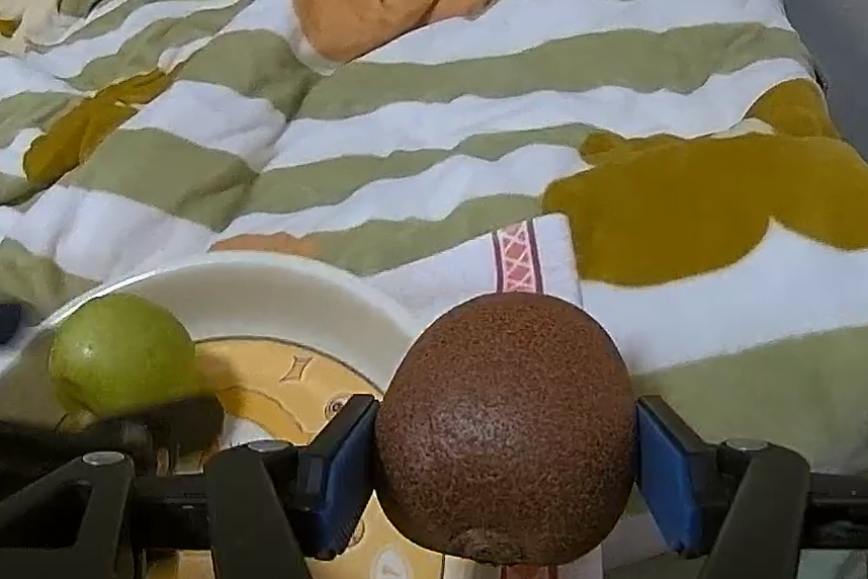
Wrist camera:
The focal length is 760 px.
> Any idea how wide the kiwi is?
The estimated width of the kiwi is 4.5 centimetres.
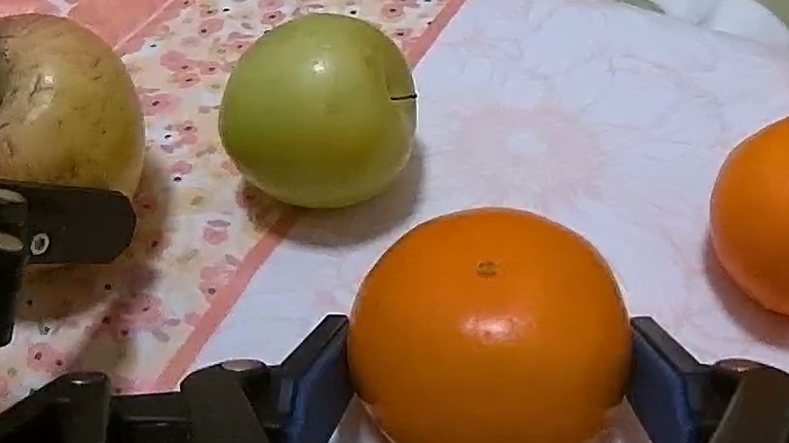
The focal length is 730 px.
> Any idea how wide the small green apple at column 319, row 97 is?
The estimated width of the small green apple at column 319, row 97 is 5.3 centimetres.
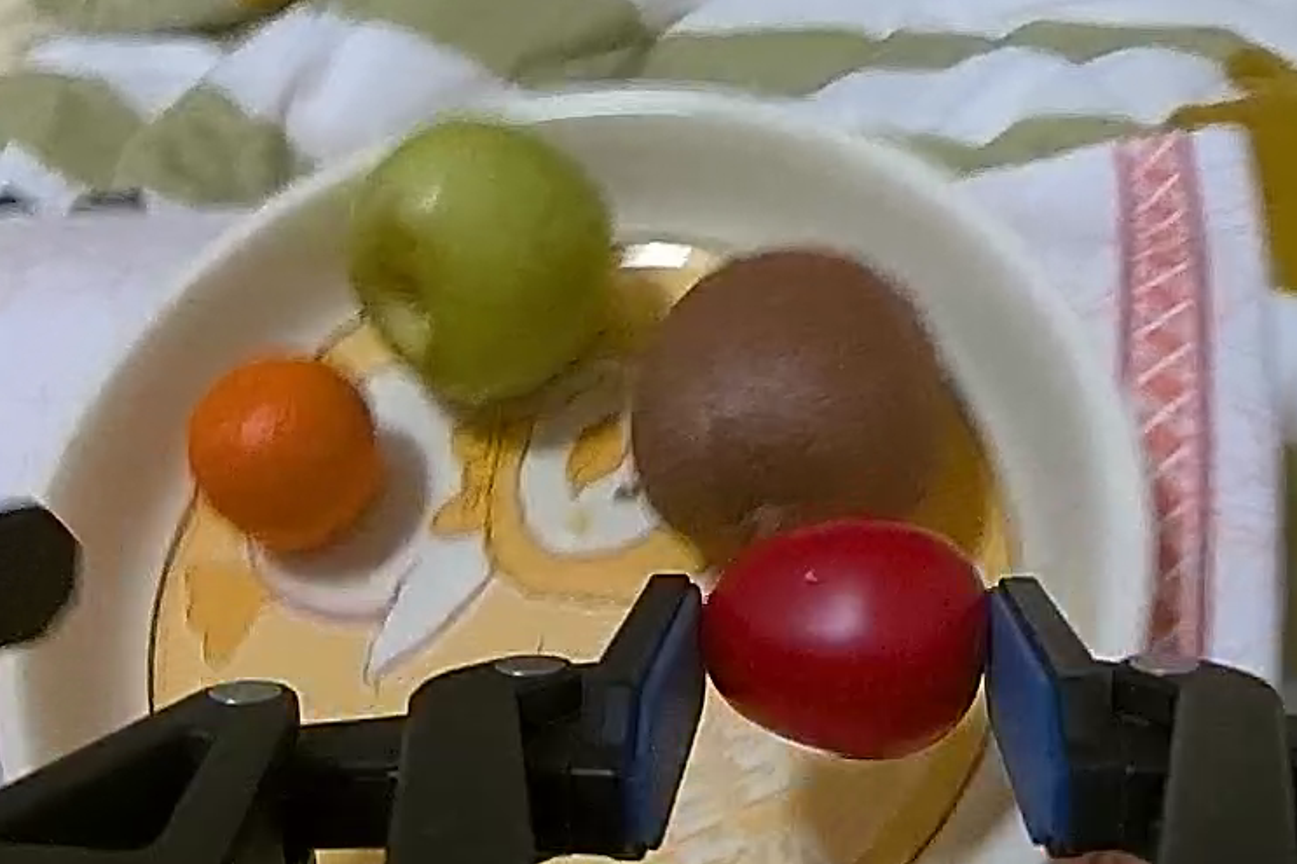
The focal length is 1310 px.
> Any idea how wide the green apple at column 482, row 245 is?
The estimated width of the green apple at column 482, row 245 is 4.8 centimetres.
